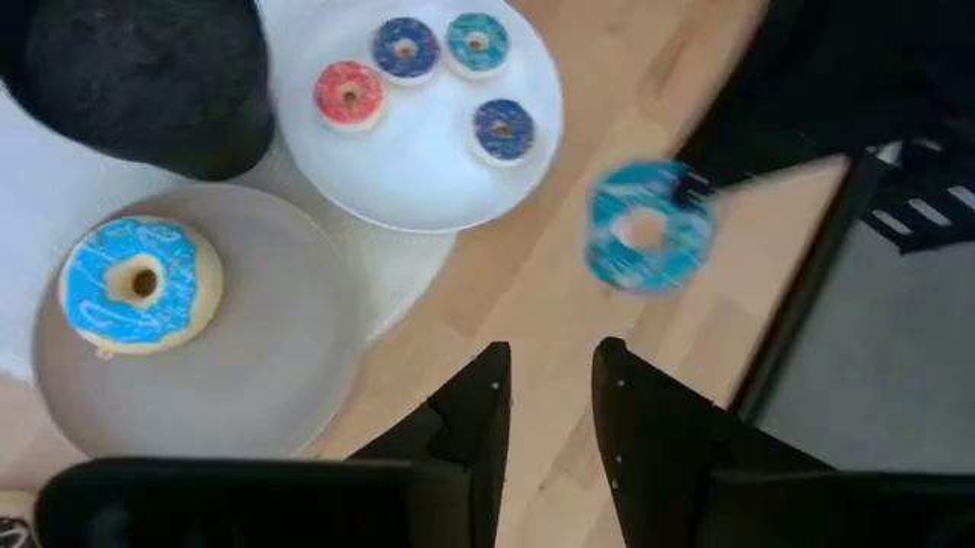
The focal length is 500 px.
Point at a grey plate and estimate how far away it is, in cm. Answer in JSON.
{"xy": [232, 396], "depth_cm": 31.2}
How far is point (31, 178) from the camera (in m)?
0.31
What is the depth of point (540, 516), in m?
0.34
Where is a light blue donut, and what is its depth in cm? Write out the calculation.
Location: (127, 238)
Edge pixels: (129, 218), (129, 343)
Apparent size = 343 - 218 = 125 px
Real size ≈ 7.4 cm
Distance from the camera = focal length · real size / apparent size = 500 · 7.4 / 125 = 29.6 cm
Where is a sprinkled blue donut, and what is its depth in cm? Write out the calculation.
Location: (645, 271)
Edge pixels: (651, 162), (651, 293)
Apparent size = 293 - 162 = 131 px
Real size ≈ 4.5 cm
Distance from the camera = focal length · real size / apparent size = 500 · 4.5 / 131 = 17.2 cm
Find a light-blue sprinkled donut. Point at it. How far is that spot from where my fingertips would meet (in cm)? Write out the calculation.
Where the fingertips would meet: at (537, 365), depth ≈ 11.0 cm
Light-blue sprinkled donut: at (140, 288), depth ≈ 29.6 cm
Ahead = object depth - fingertip depth = 29.6 - 11.0 = 18.6 cm
Right of the fingertips ≈ -22.3 cm
Down from the fingertips ≈ -1.4 cm
Distance = √(ahead² + right² + down²) = √(18.6² + (-22.3)² + (-1.4)²) = 29.1 cm
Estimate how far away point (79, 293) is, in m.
0.28
